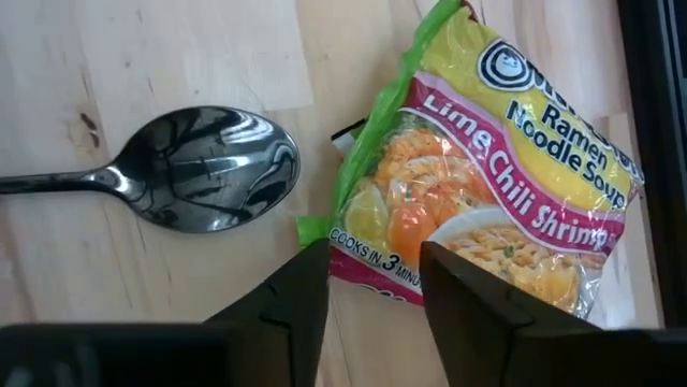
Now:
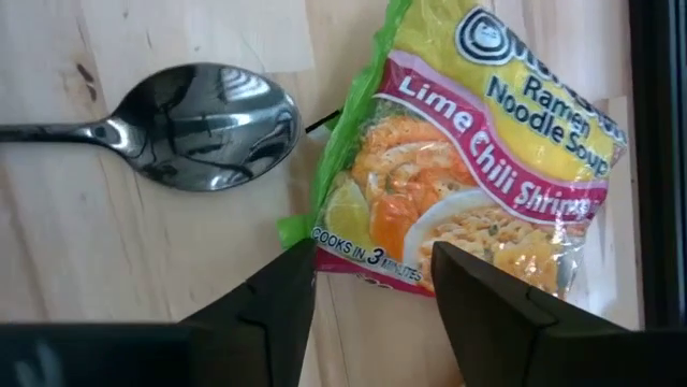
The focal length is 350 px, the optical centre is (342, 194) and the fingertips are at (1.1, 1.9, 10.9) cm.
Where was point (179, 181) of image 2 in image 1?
[180, 223]
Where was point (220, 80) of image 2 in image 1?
[219, 122]
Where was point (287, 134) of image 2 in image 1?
[288, 173]
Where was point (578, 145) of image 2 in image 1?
[595, 175]
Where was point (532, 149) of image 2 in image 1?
[551, 175]
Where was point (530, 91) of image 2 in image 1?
[549, 119]
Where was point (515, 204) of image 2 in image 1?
[532, 227]
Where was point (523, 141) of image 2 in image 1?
[541, 165]
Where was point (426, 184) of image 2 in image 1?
[445, 196]
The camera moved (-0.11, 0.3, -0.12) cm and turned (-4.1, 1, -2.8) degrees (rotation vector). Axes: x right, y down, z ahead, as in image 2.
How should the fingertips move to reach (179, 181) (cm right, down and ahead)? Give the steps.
Same point in image 1: (180, 223)
Lens distortion: small
With the camera's turn undone = (180, 223) rotated by (4.1, -1, 2.8) degrees = (172, 190)
Disparity in y = 190 - 181 = 9 px, too small to triangulate
Depth ≈ 10.6 cm
Right of the camera = (x - centre x) · depth / focal length = (179 - 342) · 10.6 / 350 = -4.9 cm
Down from the camera = (y - centre y) · depth / focal length = (181 - 194) · 10.6 / 350 = -0.4 cm
Offset = (right, down, depth) - fingertips = (-4.9, -0.4, 10.6) - (1.1, 1.9, 10.9) = (-6.0, -2.3, -0.3) cm
Would closing now pinch that exact spot? no
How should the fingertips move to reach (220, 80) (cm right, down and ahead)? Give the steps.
Same point in image 1: (219, 122)
Lens distortion: small
With the camera's turn undone = (219, 122) rotated by (4.1, -1, 2.8) degrees = (214, 89)
Disparity in y = 89 - 80 = 9 px, too small to triangulate
Depth ≈ 10.7 cm
Right of the camera = (x - centre x) · depth / focal length = (220 - 342) · 10.7 / 350 = -3.7 cm
Down from the camera = (y - centre y) · depth / focal length = (80 - 194) · 10.7 / 350 = -3.5 cm
Offset = (right, down, depth) - fingertips = (-3.7, -3.5, 10.7) - (1.1, 1.9, 10.9) = (-4.8, -5.4, -0.2) cm
Would closing now pinch that exact spot? no
